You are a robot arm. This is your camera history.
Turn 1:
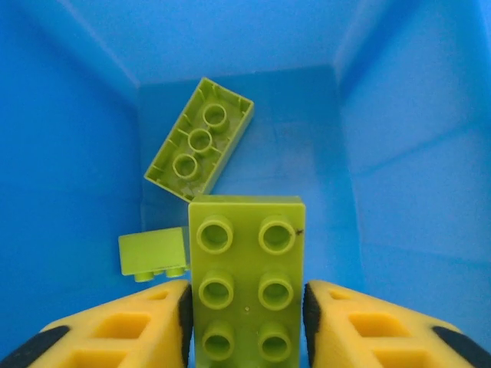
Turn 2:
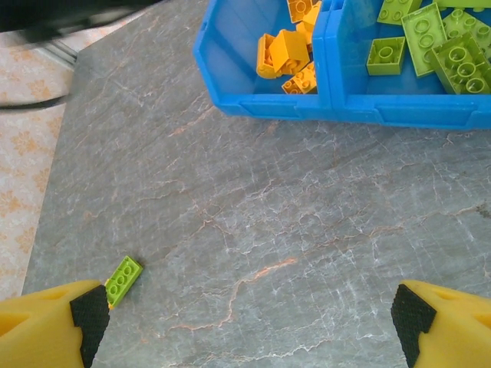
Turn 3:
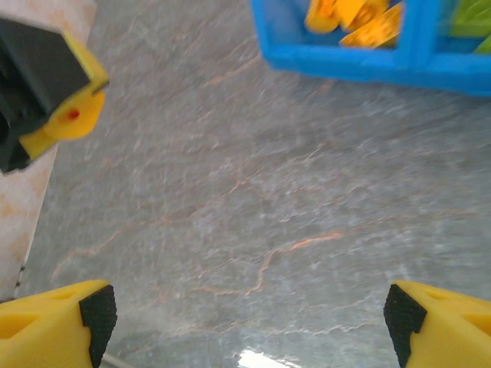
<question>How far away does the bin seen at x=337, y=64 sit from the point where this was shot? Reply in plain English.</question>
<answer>The camera is 11.4 inches from the bin seen at x=337, y=64.</answer>
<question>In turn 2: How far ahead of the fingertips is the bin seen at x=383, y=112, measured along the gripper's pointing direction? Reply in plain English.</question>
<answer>8.0 inches forward.</answer>
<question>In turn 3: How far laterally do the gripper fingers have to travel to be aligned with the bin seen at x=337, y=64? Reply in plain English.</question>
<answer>3.4 inches right, more or less.</answer>
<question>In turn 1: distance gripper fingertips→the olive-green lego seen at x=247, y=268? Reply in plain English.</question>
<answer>It measures 0.6 inches.</answer>
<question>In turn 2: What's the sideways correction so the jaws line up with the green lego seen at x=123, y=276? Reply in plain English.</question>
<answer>Looks like 7.0 inches left.</answer>
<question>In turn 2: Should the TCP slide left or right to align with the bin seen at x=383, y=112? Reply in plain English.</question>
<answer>Should be right.</answer>
